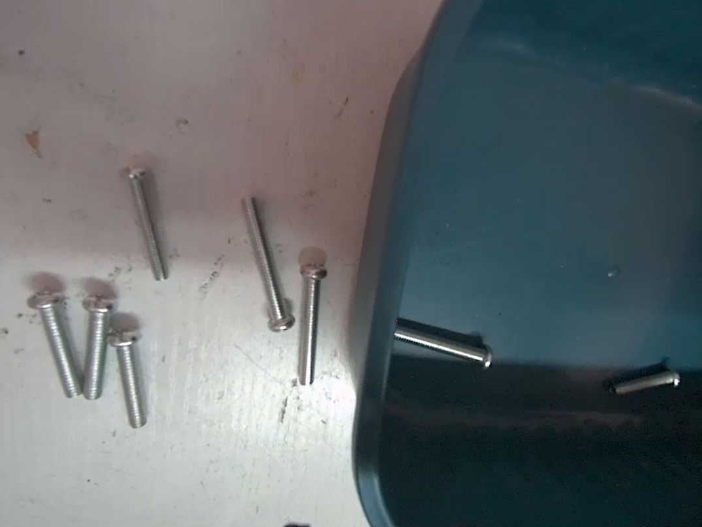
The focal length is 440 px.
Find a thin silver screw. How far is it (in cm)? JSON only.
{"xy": [282, 319], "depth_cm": 15.7}
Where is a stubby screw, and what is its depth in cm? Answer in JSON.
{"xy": [98, 305], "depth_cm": 13.6}
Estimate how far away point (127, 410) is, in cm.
15.0
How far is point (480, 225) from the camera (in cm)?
16.5
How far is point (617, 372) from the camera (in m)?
0.205
